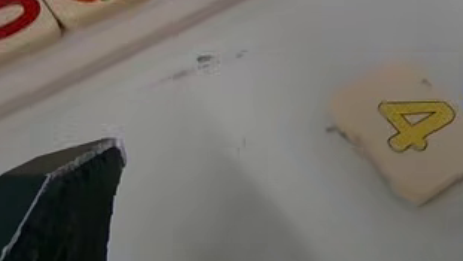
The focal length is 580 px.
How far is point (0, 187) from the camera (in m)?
0.072
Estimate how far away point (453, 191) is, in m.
0.136
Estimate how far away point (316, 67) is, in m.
0.156
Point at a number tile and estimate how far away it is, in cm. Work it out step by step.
Location: (411, 131)
Opposite edges: (364, 78), (456, 180)
Apparent span = sqrt((456 - 364)^2 + (180 - 78)^2) = 137 px
True span ≈ 3.5 cm
Depth = focal length * true span / apparent span = 580 * 3.5 / 137 = 14.8 cm
